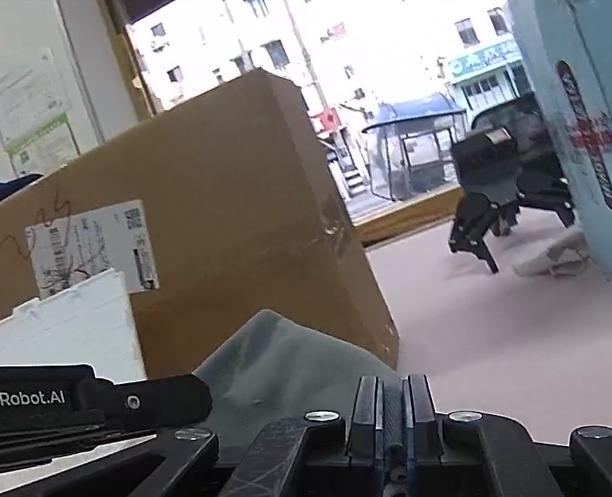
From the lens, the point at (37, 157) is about 184.8 centimeters away.
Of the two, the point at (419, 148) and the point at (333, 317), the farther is the point at (419, 148).
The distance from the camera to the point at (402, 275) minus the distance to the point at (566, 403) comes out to 53.3 centimeters.
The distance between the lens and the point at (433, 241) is 100.7 centimeters.
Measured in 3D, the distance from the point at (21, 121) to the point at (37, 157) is 13.8 centimeters.
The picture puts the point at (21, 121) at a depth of 183.0 centimeters.
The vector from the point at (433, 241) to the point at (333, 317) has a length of 56.9 centimeters.
